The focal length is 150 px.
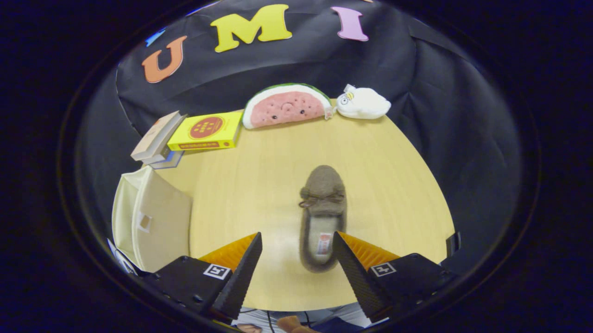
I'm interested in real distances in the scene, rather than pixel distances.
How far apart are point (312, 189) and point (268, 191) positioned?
0.402ft

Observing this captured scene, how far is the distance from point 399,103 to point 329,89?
0.52 meters

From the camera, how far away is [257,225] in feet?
0.89

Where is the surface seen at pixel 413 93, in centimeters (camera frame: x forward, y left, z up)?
(61.6, -71.9, 56.0)

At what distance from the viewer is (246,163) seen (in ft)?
1.27

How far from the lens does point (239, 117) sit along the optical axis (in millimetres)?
481

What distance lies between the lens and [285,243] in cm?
24.5

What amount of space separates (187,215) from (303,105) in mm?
487

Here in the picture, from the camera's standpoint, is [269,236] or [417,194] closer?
[269,236]

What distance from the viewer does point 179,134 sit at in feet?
1.29

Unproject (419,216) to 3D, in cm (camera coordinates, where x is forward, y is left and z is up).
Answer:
(25.7, -28.6, -13.1)

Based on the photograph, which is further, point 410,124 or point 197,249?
point 410,124

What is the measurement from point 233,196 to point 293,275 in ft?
0.78

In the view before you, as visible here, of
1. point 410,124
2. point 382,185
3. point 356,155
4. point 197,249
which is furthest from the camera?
point 410,124

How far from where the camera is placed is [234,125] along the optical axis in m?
0.45

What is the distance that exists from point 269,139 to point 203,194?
0.27 meters

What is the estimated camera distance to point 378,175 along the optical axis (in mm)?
345

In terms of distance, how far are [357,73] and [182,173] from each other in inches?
36.39

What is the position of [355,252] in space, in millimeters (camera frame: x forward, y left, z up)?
(95, -43, -76)

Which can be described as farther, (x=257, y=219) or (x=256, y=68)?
(x=256, y=68)

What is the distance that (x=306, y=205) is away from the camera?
0.769 feet

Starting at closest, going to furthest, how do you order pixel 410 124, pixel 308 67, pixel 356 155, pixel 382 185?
pixel 382 185
pixel 356 155
pixel 308 67
pixel 410 124

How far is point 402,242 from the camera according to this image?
0.730 ft
